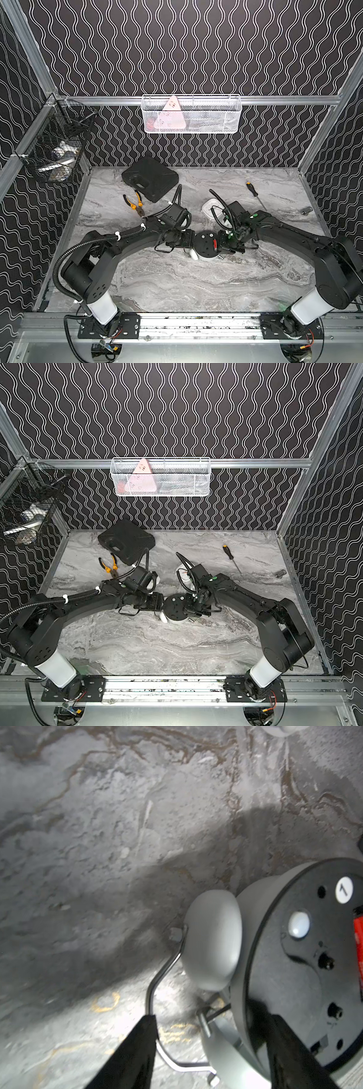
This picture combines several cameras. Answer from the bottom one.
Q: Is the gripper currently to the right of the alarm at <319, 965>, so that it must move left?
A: No.
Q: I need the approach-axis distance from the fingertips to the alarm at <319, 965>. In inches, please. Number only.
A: 0.9
